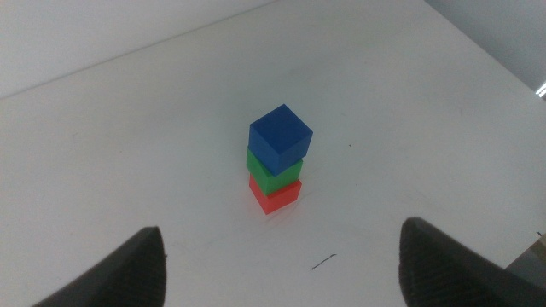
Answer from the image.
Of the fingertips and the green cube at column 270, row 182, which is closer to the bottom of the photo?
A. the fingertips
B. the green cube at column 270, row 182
A

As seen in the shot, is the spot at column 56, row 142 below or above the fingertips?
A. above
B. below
A

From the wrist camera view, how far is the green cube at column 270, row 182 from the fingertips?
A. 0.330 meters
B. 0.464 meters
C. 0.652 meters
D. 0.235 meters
A

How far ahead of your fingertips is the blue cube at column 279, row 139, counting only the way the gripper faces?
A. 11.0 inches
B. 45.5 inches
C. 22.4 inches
A

